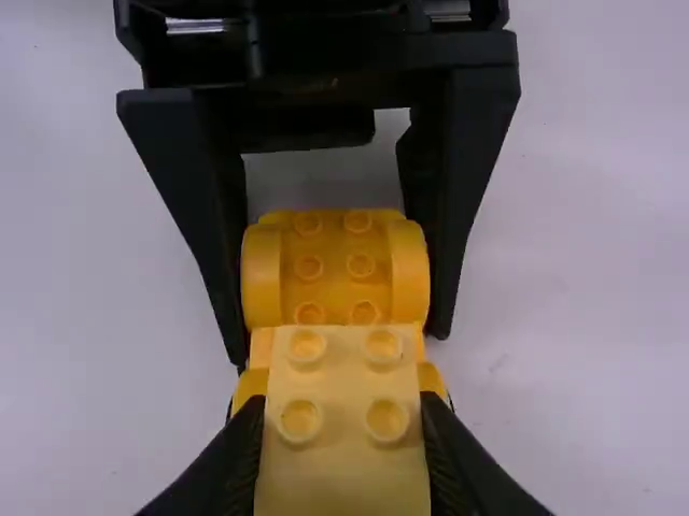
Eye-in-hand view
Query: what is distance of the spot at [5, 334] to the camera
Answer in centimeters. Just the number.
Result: 14.2
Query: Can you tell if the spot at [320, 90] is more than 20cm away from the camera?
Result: nope
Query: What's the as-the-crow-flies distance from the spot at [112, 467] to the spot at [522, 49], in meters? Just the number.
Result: 0.257
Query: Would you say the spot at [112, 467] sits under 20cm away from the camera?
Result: yep
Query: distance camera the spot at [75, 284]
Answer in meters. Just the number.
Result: 0.151
